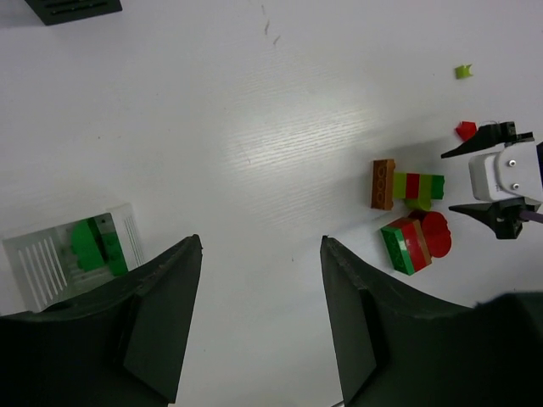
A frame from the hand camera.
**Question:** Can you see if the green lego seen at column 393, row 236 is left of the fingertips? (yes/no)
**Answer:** No.

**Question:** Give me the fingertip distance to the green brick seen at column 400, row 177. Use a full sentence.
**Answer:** Distance from the claw tips to the green brick seen at column 400, row 177 is estimated at 310 mm.

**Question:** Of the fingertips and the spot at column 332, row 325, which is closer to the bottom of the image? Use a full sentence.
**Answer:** The spot at column 332, row 325 is nearer the bottom of the image than the fingertips.

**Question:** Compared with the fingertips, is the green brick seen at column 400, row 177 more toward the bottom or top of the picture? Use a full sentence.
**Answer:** The green brick seen at column 400, row 177 is closer to the top edge than the fingertips.

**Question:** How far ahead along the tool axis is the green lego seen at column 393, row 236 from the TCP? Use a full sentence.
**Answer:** Measured along the approach axis, the fingertips are short of the green lego seen at column 393, row 236 by 157 mm.

